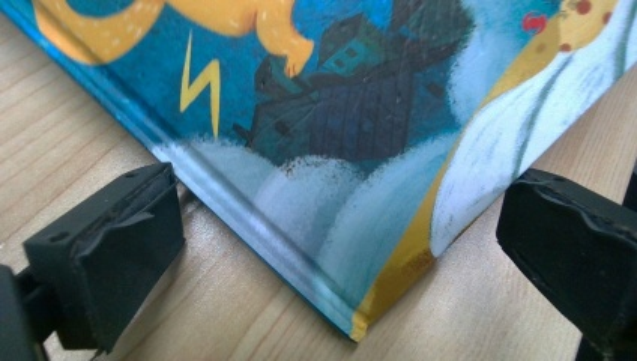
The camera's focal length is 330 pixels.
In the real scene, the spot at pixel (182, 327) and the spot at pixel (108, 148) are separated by 2.3 in, point to point.
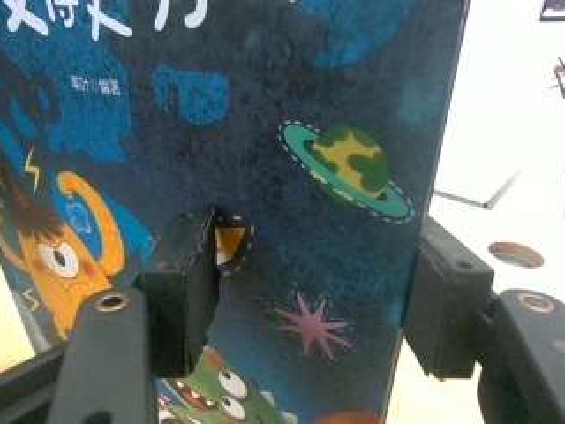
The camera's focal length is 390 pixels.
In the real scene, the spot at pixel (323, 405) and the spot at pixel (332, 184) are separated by 2.3 in, point to point.
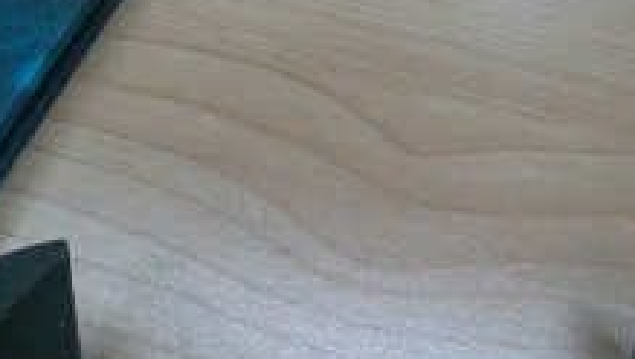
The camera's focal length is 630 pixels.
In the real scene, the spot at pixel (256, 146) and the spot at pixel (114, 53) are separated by 1.5 in, point to point.
